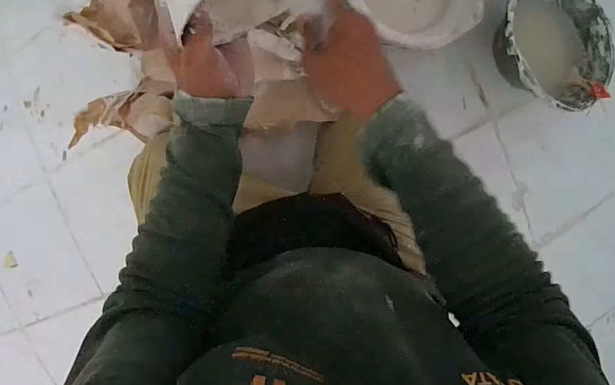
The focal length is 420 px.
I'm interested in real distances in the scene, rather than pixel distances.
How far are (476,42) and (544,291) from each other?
63.4cm

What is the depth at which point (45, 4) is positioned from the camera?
2.400 feet

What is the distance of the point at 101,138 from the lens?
0.756 meters

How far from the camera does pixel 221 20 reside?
1.099ft

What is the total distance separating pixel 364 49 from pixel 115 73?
2.123 feet

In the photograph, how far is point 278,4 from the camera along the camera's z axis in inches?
13.91

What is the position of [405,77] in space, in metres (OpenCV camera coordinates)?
(0.202, -0.228, 0.811)

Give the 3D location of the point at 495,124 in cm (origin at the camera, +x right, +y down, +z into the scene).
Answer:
(38.1, -12.9, 77.9)

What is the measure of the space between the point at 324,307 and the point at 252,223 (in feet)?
0.586

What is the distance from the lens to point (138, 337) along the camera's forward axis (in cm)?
29.3

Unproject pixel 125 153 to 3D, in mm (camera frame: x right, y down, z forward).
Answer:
(-377, -78, 812)

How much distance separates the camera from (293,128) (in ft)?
2.204

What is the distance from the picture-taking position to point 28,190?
31.66 inches

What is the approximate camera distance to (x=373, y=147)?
0.336 metres

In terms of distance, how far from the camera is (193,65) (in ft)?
0.960
